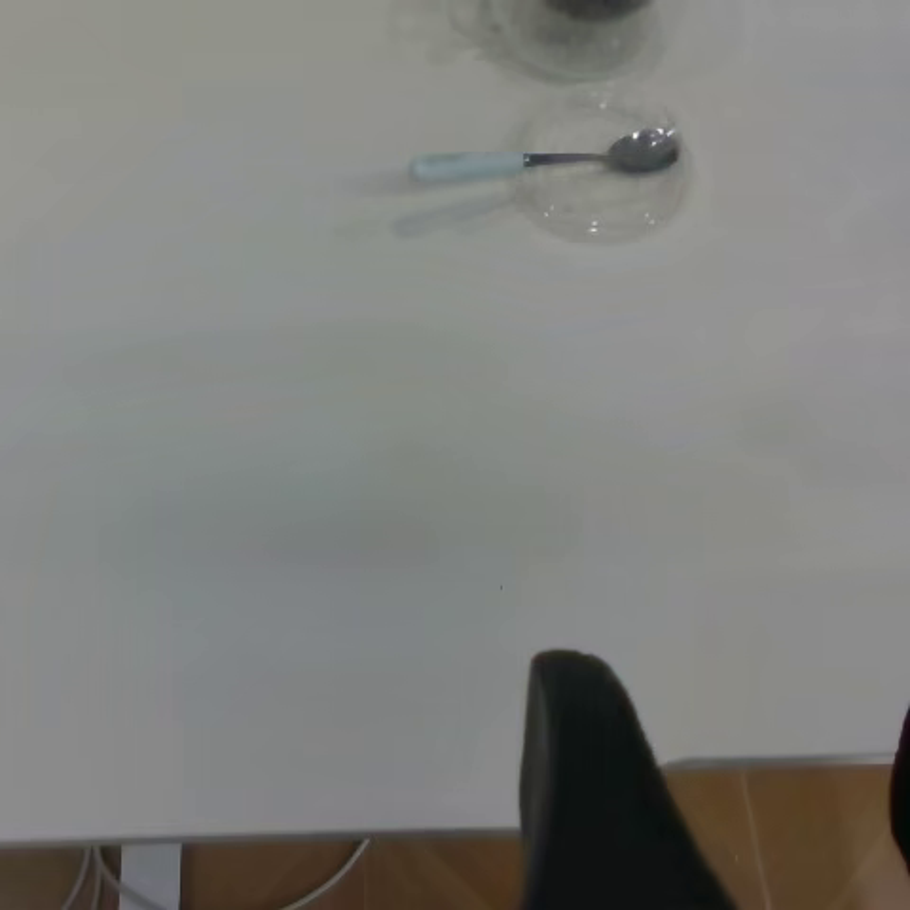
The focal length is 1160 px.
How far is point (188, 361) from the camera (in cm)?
53.5
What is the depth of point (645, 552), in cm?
48.8
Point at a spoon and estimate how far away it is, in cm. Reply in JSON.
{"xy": [651, 150], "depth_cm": 57.9}
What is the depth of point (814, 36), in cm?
60.9
